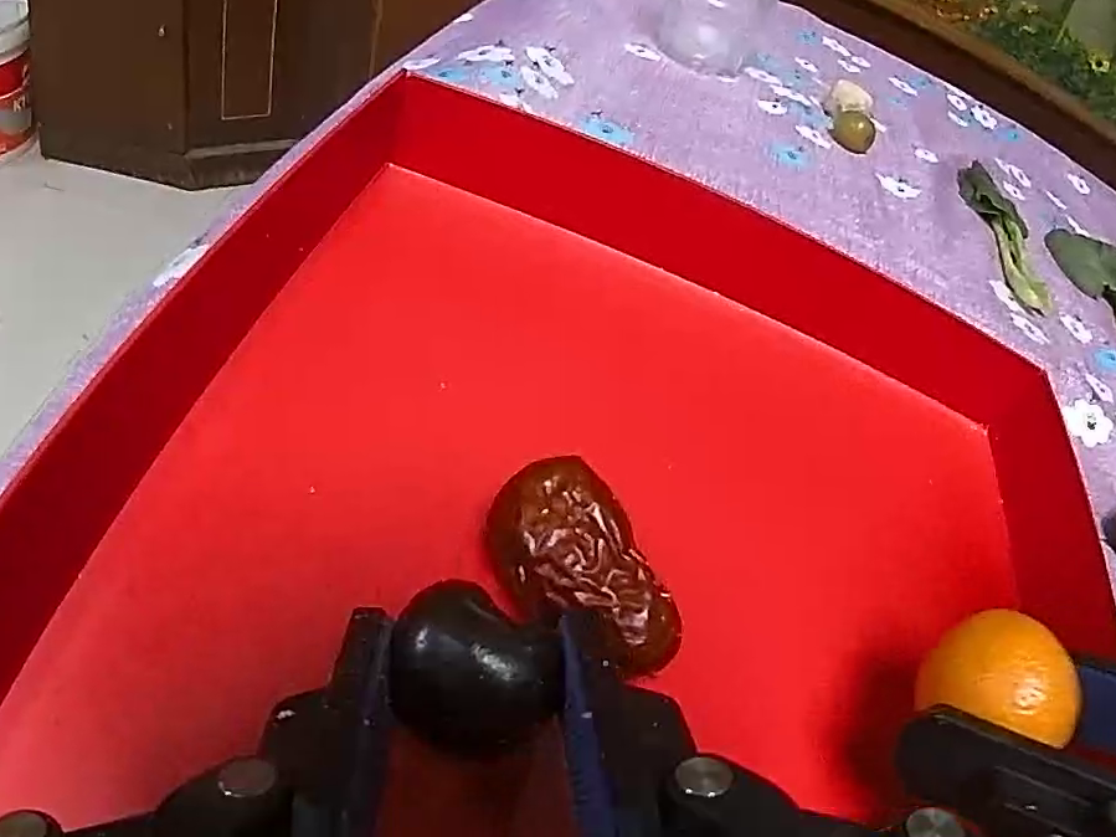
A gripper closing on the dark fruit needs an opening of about 3 centimeters.
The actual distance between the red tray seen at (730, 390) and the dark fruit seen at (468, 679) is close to 13 centimeters.
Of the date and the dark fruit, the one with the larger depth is the date.
